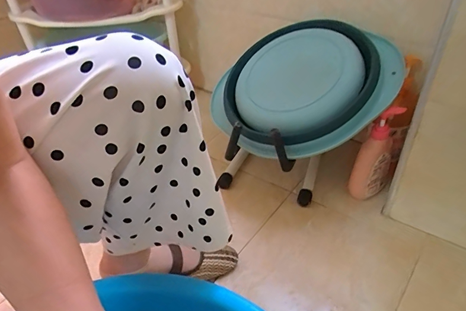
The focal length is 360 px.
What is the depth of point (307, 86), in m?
0.76
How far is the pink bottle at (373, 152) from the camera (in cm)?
78.6
